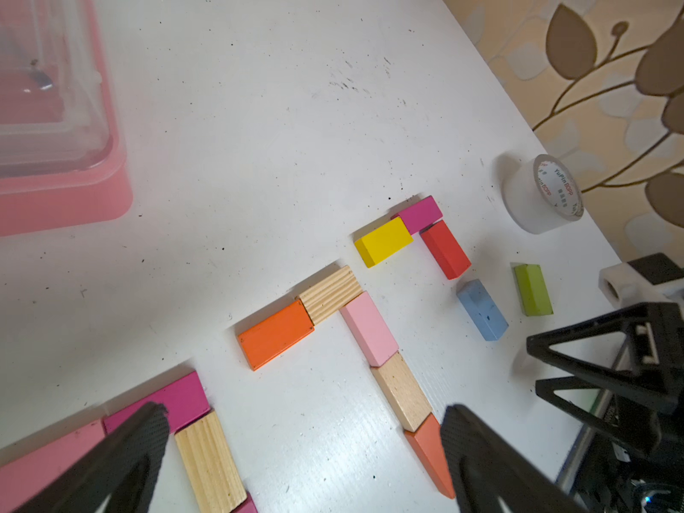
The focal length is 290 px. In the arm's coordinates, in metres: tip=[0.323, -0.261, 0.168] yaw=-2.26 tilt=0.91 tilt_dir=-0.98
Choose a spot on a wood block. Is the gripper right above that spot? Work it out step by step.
Wood block: at (218, 487)
Where the gripper would land: (241, 396)
Error right in the picture ≈ -0.013 m
Error up in the picture ≈ -0.051 m
Picture right, in the arm's axes = (cos(yaw), sin(yaw)) = (cos(-2.26), sin(-2.26)) = (-0.636, -0.772)
Picture up, in the arm's axes = (-sin(yaw), cos(yaw)) = (0.772, -0.636)
Move = error right · picture right + error up · picture up = -0.013 · (-0.636, -0.772) + (-0.051) · (0.772, -0.636) = (-0.031, 0.042) m
Target = tip + move = (0.323, -0.261) + (-0.031, 0.042) = (0.292, -0.219) m
Length of the move = √((-0.031)² + 0.042²) = 0.052 m
Lined up (within 0.02 m)? 0.052 ≥ 0.02, so no
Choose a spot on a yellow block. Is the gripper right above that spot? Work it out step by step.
Yellow block: at (389, 237)
Where the gripper would land: (241, 396)
Error right in the picture ≈ 0.140 m
Error up in the picture ≈ 0.141 m
Picture right, in the arm's axes = (cos(yaw), sin(yaw)) = (cos(-2.26), sin(-2.26)) = (-0.636, -0.772)
Picture up, in the arm's axes = (-sin(yaw), cos(yaw)) = (0.772, -0.636)
Move = error right · picture right + error up · picture up = 0.140 · (-0.636, -0.772) + 0.141 · (0.772, -0.636) = (0.020, -0.198) m
Target = tip + move = (0.323, -0.261) + (0.020, -0.198) = (0.343, -0.459) m
Length of the move = √(0.020² + (-0.198)²) = 0.199 m
Lined up (within 0.02 m)? 0.199 ≥ 0.02, so no
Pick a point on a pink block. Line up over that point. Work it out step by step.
Pink block: at (363, 317)
Where the gripper would land: (241, 396)
Error right in the picture ≈ 0.104 m
Error up in the picture ≈ 0.061 m
Picture right, in the arm's axes = (cos(yaw), sin(yaw)) = (cos(-2.26), sin(-2.26)) = (-0.636, -0.772)
Picture up, in the arm's axes = (-sin(yaw), cos(yaw)) = (0.772, -0.636)
Move = error right · picture right + error up · picture up = 0.104 · (-0.636, -0.772) + 0.061 · (0.772, -0.636) = (-0.019, -0.119) m
Target = tip + move = (0.323, -0.261) + (-0.019, -0.119) = (0.304, -0.380) m
Length of the move = √((-0.019)² + (-0.119)²) = 0.121 m
Lined up before the move (within 0.02 m)? 0.121 ≥ 0.02, so no
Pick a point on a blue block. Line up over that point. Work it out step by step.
Blue block: at (477, 302)
Where the gripper would land: (241, 396)
Error right in the picture ≈ 0.252 m
Error up in the picture ≈ 0.087 m
Picture right, in the arm's axes = (cos(yaw), sin(yaw)) = (cos(-2.26), sin(-2.26)) = (-0.636, -0.772)
Picture up, in the arm's axes = (-sin(yaw), cos(yaw)) = (0.772, -0.636)
Move = error right · picture right + error up · picture up = 0.252 · (-0.636, -0.772) + 0.087 · (0.772, -0.636) = (-0.093, -0.250) m
Target = tip + move = (0.323, -0.261) + (-0.093, -0.250) = (0.230, -0.511) m
Length of the move = √((-0.093)² + (-0.250)²) = 0.267 m
Lined up before the move (within 0.02 m)? 0.267 ≥ 0.02, so no
